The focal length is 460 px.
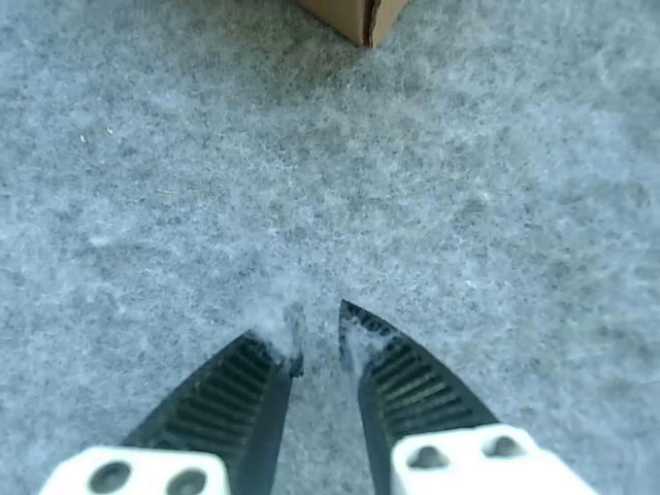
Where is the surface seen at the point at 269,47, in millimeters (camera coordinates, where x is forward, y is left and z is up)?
(134, 17, 57)

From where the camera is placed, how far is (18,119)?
0.14 metres

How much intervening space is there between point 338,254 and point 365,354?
0.03 meters

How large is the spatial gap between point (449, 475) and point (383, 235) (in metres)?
0.07

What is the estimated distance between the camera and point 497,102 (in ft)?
0.42

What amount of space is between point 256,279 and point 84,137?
6.7 cm

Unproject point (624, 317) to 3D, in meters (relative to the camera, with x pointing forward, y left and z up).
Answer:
(0.123, -0.078, -0.018)

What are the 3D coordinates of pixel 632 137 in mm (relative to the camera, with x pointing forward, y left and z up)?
(125, -82, 29)

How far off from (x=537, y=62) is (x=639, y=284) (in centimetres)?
6.6

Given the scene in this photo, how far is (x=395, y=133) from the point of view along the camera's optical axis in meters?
0.13

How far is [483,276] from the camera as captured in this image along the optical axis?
0.415 feet

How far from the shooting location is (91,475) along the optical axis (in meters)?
0.07

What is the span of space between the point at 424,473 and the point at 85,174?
0.401 ft

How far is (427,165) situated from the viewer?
129 mm

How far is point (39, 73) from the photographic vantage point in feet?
0.46

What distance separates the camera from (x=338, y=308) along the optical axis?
128 mm

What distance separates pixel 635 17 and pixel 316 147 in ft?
0.31

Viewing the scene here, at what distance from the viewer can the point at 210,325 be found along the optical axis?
13.2 centimetres
